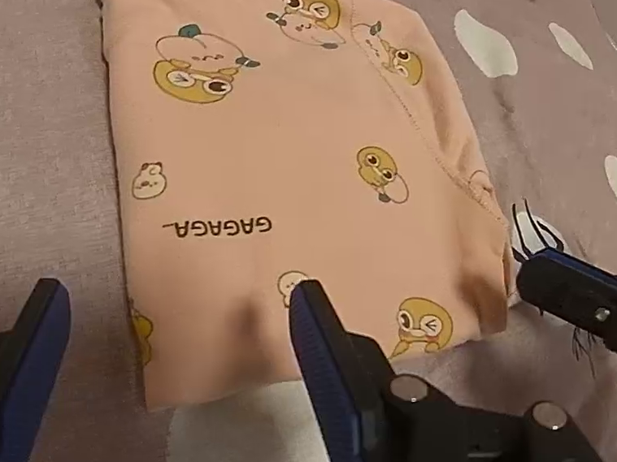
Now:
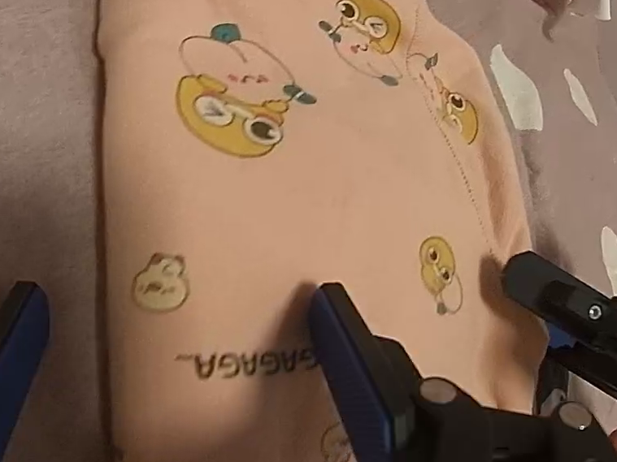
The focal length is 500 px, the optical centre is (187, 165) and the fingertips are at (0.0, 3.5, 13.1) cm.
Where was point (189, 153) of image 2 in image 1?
[164, 104]
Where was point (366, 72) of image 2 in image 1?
[308, 42]
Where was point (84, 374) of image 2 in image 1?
[111, 259]
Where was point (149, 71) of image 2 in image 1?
[133, 60]
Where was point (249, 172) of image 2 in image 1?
[207, 111]
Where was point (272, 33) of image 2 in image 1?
[224, 26]
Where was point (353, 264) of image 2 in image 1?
[294, 166]
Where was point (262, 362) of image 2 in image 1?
[225, 227]
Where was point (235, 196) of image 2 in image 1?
[197, 127]
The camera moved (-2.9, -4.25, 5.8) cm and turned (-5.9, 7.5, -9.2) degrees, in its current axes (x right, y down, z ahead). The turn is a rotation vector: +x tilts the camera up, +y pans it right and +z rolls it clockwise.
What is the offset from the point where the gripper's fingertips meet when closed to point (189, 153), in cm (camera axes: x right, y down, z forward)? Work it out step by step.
In image 1: (164, 104)
Lens distortion: small
Corrected for the turn = (164, 104) rotated by (5.9, -7.5, 9.2) degrees = (111, 41)
Shift in y = 41 − 153 = -112 px
Pixels from centre = 41 − 165 = -124 px
Depth = (focal length × move down − pixels from centre × move ahead) / shift = (500 × (-4.25) − (-124) × 5.8) / (-112) = (-2125 − (-719.2)) / (-112) = -1405.8 / (-112) = 12.6 cm
Right of the camera = (x − centre x) × depth / focal length = (189 − 187) × 12.6 / 500 = 0.1 cm
Down from the camera = (y − centre y) × depth / focal length = (153 − 165) × 12.6 / 500 = -0.3 cm
From the fingertips = (right, down, depth) − fingertips = (0.1, -0.3, 12.6) − (0.0, 3.5, 13.1) = (0.1, -3.8, -0.5) cm
Between the fingers? no
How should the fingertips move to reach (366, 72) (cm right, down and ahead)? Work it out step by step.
In image 1: (308, 42)
Lens distortion: small
Corrected for the turn = (308, 42) rotated by (5.9, -7.5, 9.2) degrees = (265, 6)
Shift in x = 265 − 366 = -101 px
Pixels from centre = 265 − 187 = 78 px
Depth = (focal length × move right − pixels from centre × move ahead) / shift = (500 × (-2.9) − 78 × 5.8) / (-101) = (-1450 − 452.4) / (-101) = -1902.4 / (-101) = 18.8 cm
Right of the camera ≈ 7.1 cm
Down from the camera ≈ -3.7 cm
From the fingertips = (right, down, depth) − fingertips = (7.1, -3.7, 18.8) − (0.0, 3.5, 13.1) = (7.1, -7.2, 5.7) cm
Between the fingers? no
